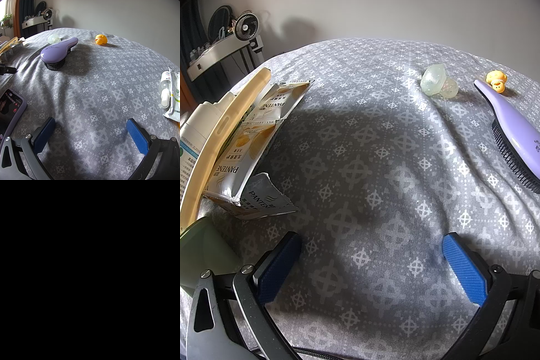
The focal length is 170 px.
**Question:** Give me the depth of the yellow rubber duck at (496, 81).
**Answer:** 0.189 m

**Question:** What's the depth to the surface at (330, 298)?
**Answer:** 0.082 m

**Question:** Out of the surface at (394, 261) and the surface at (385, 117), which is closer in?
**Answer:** The surface at (394, 261)

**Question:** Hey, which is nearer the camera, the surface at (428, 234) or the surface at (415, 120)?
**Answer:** The surface at (428, 234)

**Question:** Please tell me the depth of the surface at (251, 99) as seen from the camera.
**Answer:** 0.095 m

